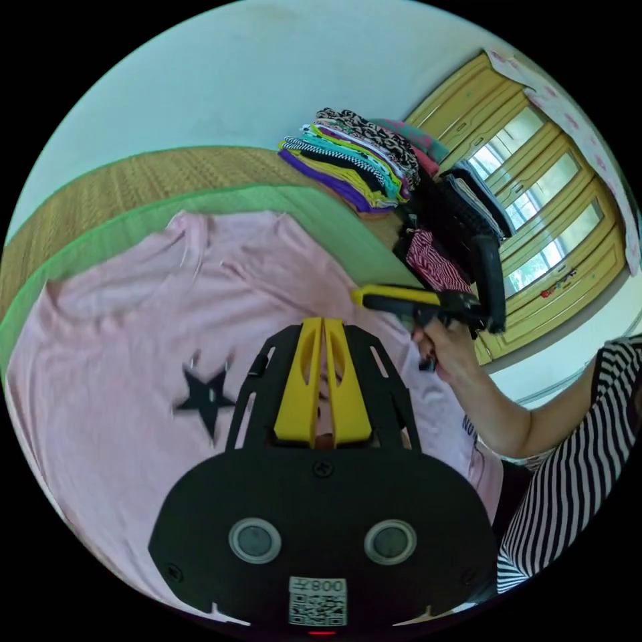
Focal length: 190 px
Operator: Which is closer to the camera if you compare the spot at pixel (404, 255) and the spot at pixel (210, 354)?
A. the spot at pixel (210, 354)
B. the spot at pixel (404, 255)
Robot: A. the spot at pixel (210, 354)
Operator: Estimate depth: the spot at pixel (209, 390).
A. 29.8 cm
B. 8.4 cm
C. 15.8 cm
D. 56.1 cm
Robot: C. 15.8 cm
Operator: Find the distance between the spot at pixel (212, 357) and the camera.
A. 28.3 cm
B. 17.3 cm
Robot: B. 17.3 cm
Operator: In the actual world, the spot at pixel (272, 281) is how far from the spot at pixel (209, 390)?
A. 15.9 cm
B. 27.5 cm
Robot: A. 15.9 cm
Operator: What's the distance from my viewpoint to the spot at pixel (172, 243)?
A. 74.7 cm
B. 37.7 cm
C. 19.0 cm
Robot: C. 19.0 cm
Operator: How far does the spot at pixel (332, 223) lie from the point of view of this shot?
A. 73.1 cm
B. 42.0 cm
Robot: B. 42.0 cm
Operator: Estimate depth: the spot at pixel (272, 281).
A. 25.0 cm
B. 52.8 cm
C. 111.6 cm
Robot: A. 25.0 cm
